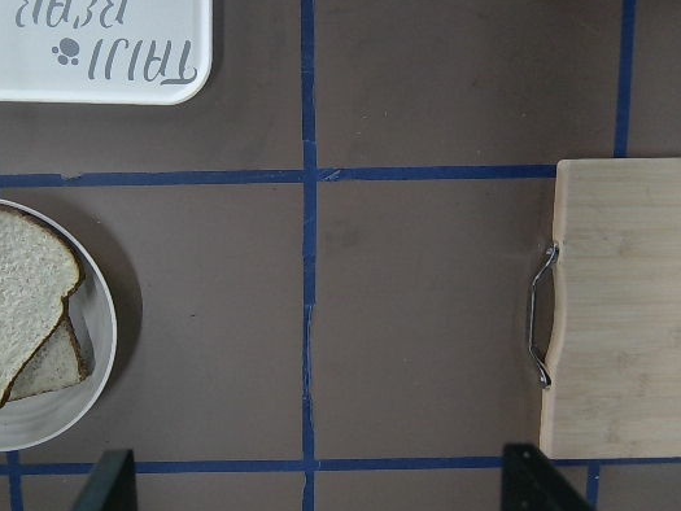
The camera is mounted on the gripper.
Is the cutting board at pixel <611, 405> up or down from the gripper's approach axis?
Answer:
Go down.
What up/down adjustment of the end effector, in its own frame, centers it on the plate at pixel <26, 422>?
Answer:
You'd move 11.8 cm down.
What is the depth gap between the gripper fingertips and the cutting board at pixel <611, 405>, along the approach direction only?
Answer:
Close to 30.6 cm.
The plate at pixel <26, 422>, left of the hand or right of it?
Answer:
From what I can see, left.
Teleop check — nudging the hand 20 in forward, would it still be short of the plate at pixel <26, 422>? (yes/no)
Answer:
no
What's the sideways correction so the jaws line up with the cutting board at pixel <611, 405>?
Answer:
That's 25.7 cm to the right.
